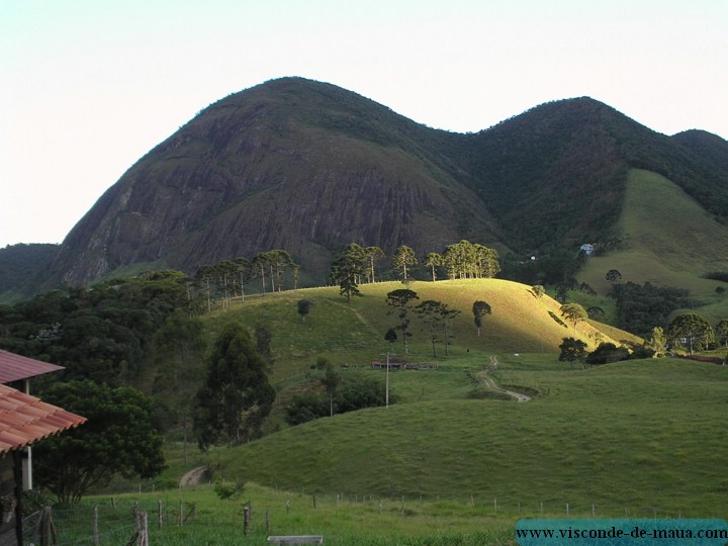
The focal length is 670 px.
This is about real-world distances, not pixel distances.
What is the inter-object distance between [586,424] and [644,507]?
15.0m

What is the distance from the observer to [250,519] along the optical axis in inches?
933

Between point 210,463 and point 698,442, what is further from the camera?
point 210,463

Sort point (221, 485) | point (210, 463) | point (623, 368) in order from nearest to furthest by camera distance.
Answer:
point (221, 485) < point (210, 463) < point (623, 368)

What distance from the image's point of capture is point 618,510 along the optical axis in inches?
1252

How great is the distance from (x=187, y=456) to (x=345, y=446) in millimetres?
18804

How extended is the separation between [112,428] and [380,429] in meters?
24.1

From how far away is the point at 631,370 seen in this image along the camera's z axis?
245 ft

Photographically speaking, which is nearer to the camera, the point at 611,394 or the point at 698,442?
the point at 698,442

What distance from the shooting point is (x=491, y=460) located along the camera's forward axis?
4175 centimetres

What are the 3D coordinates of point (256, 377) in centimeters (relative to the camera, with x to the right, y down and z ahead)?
(-1007, 979, 6238)

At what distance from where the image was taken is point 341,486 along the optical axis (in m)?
42.0

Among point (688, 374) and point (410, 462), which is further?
point (688, 374)

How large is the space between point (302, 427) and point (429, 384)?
72.7ft

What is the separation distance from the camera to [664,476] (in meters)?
35.8

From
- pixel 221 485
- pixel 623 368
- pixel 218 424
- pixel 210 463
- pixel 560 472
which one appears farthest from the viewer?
pixel 623 368

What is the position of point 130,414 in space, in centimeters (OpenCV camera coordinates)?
(-1176, 712, 3366)

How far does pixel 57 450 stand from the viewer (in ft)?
98.1

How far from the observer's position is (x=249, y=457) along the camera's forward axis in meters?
51.4

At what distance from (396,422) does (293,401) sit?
19.9m

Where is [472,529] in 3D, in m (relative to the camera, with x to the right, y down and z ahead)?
(3.91, 9.23, 24.02)

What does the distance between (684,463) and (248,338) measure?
39.5m

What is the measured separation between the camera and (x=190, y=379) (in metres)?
72.4
